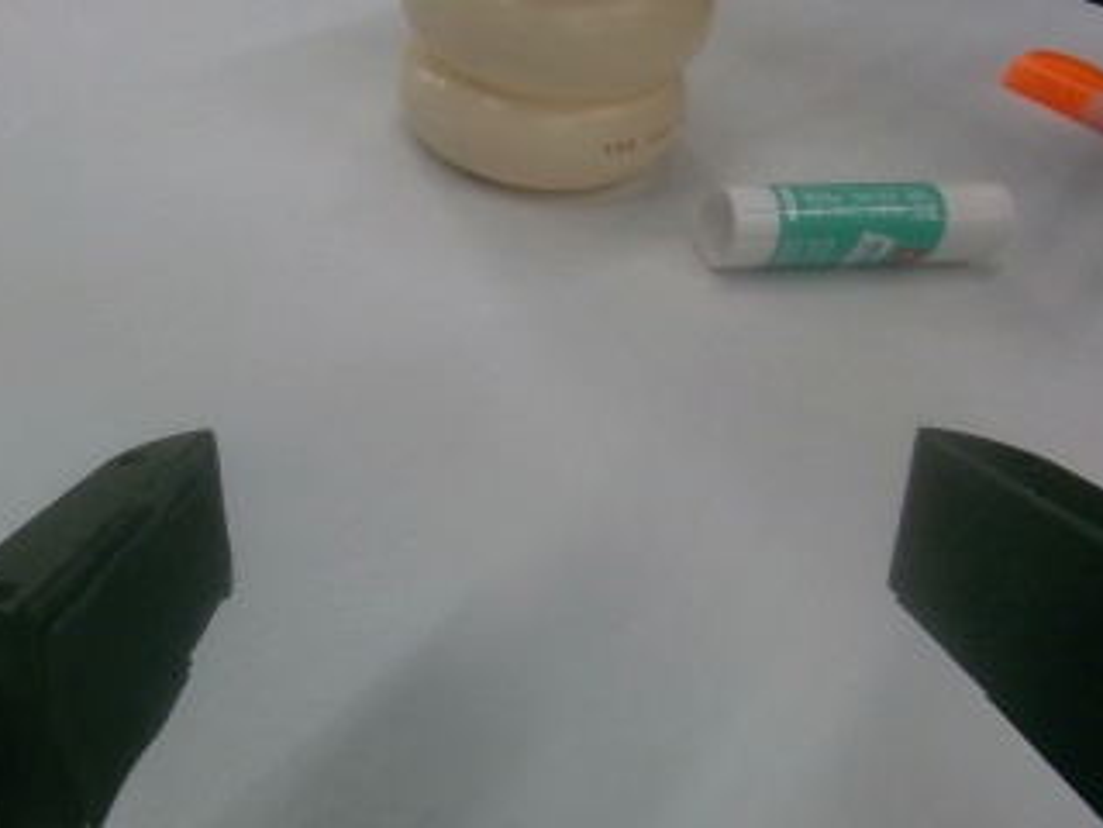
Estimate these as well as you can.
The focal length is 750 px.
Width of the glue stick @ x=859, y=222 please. around 2.4 centimetres
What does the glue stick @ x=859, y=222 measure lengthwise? around 9.8 centimetres
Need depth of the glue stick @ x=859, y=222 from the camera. around 22.5 centimetres
